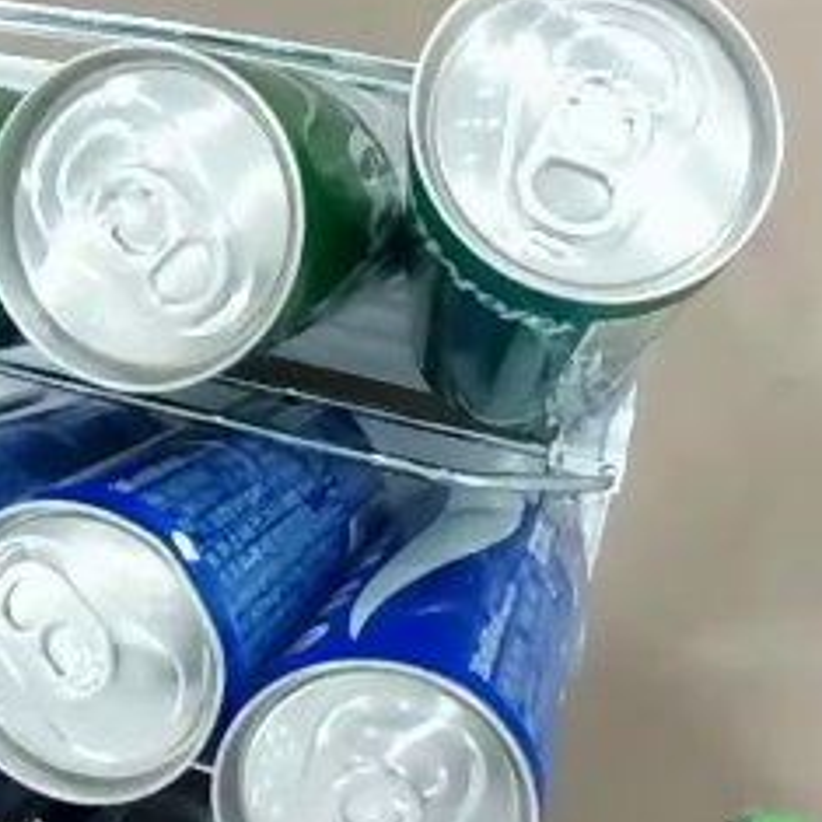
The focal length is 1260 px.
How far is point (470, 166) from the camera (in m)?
0.165
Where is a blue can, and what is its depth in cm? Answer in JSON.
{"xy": [379, 778], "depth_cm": 19.1}
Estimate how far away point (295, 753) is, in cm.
19.1
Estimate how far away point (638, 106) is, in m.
0.164
